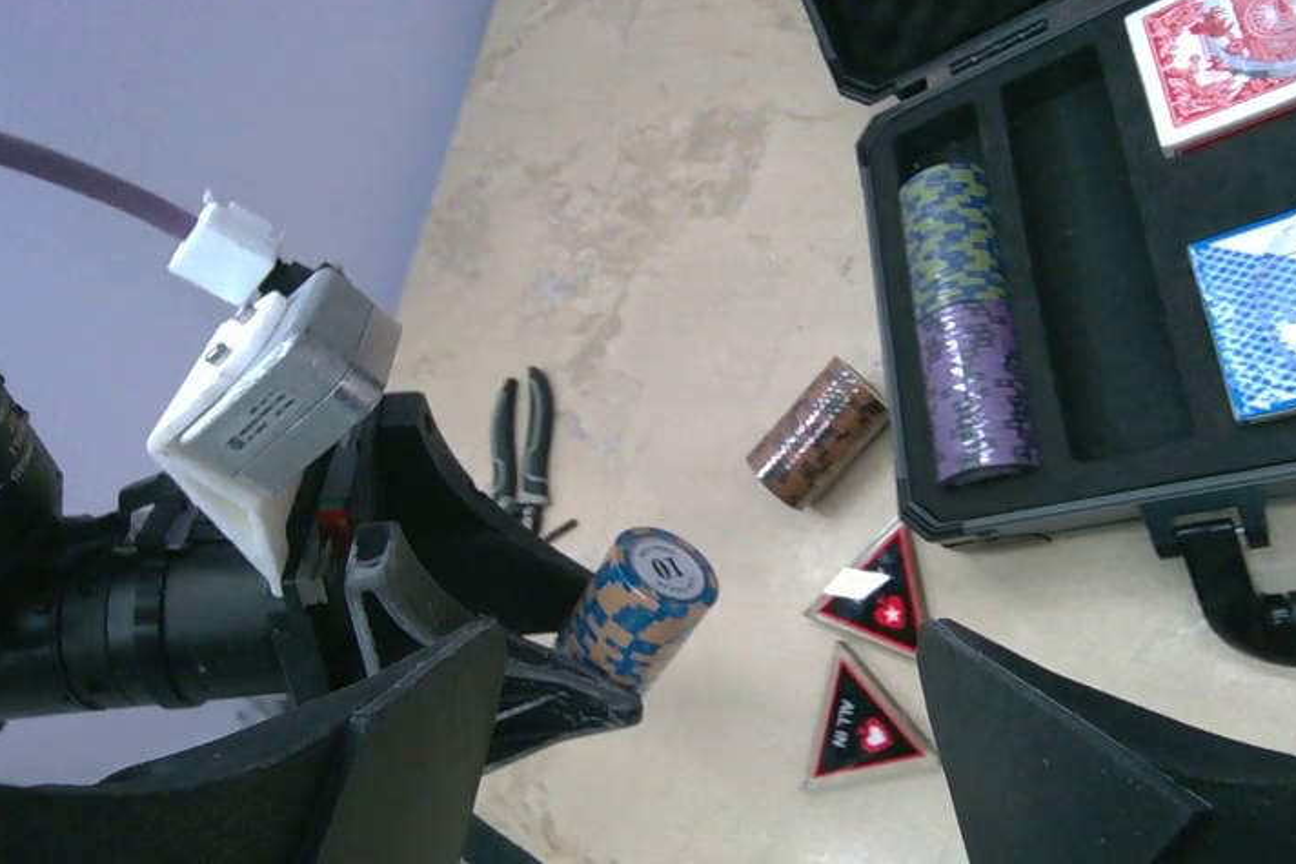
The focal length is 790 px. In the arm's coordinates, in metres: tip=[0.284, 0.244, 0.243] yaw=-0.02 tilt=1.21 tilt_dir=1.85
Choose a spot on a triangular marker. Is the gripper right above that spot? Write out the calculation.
Triangular marker: at (870, 744)
Where the gripper would land: (1064, 690)
Gap right in the picture: about -0.086 m
Gap up in the picture: about -0.019 m
Picture right, in the arm's axes = (cos(yaw), sin(yaw)) = (cos(-0.02), sin(-0.02)) = (1.000, -0.020)
Picture up, in the arm's axes = (-sin(yaw), cos(yaw)) = (0.020, 1.000)
Move = gap right * picture right + gap up * picture up = -0.086 * (1.000, -0.020) + (-0.019) * (0.020, 1.000) = (-0.086, -0.017) m
New position = tip + move = (0.284, 0.244) + (-0.086, -0.017) = (0.198, 0.227) m
Length of the move = sqrt((-0.086)^2 + (-0.017)^2) = 0.088 m
Lined up (within 0.02 m)? 0.088 >= 0.02, so no
